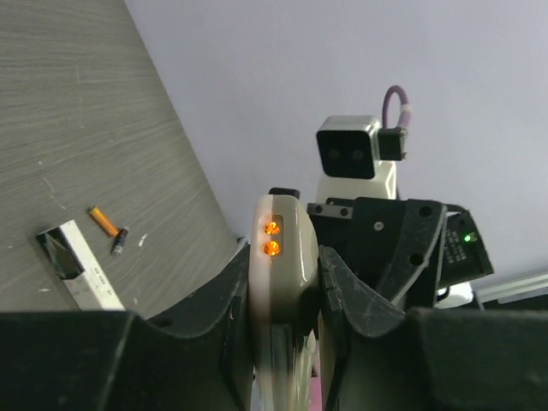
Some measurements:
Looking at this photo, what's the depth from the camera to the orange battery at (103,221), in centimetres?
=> 45.3
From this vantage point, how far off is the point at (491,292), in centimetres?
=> 81.9
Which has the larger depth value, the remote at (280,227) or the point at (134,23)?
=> point at (134,23)
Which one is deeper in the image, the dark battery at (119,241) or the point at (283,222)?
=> dark battery at (119,241)
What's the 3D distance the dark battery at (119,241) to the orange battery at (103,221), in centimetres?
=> 3.4
